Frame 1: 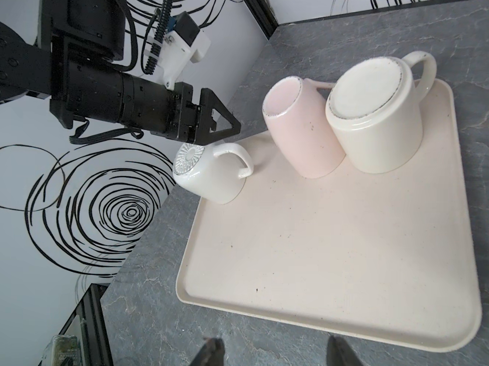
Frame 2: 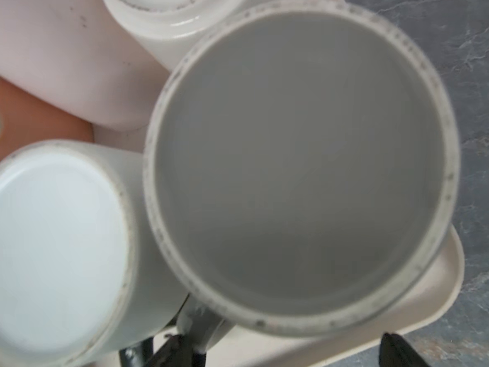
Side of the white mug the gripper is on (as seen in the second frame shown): right
